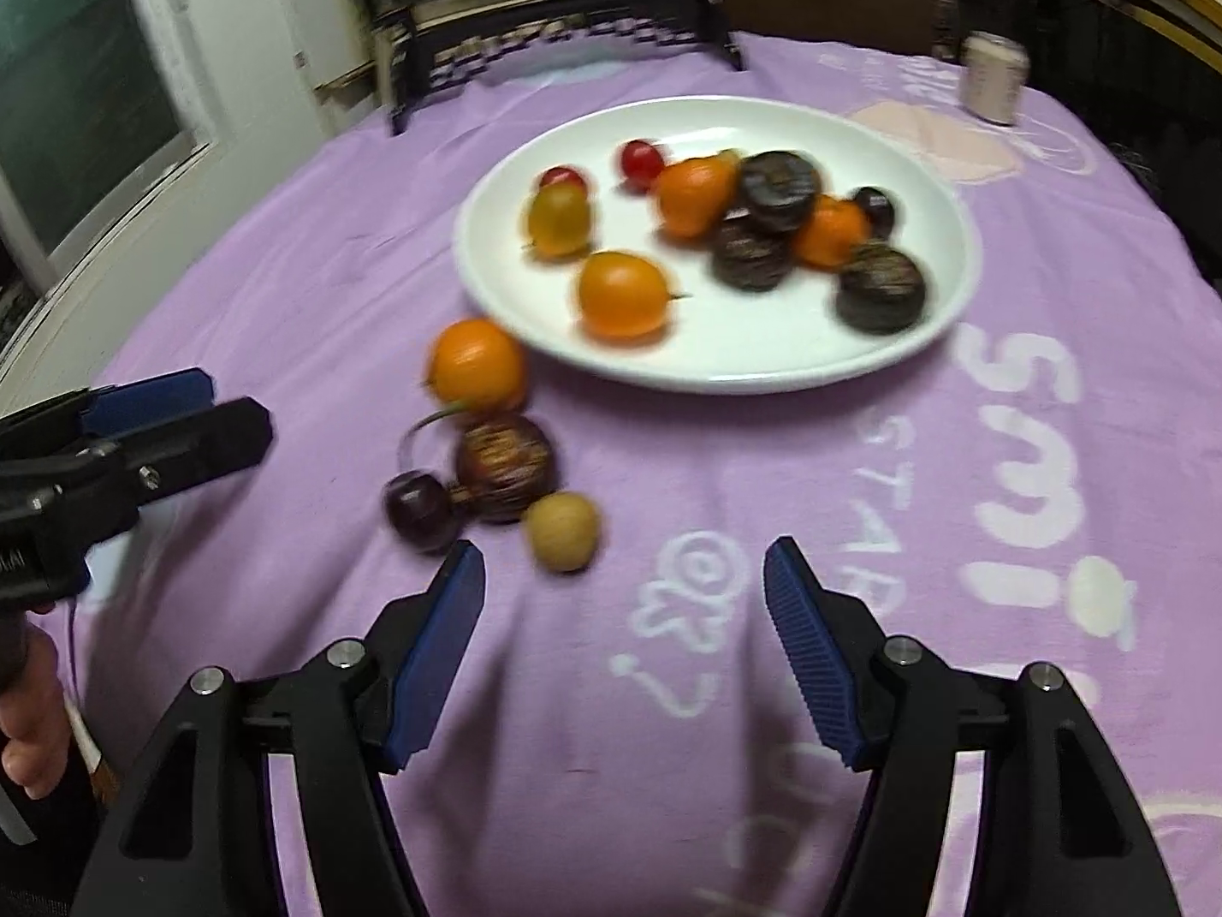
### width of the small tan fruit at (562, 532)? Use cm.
Around 2.4 cm

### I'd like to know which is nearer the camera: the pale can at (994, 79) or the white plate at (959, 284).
The white plate

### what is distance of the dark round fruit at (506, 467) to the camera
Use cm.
Around 16.9 cm

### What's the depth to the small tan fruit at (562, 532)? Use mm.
Around 152 mm

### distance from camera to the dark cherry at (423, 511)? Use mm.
Around 158 mm

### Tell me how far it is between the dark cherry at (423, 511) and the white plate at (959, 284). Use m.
Around 0.221 m

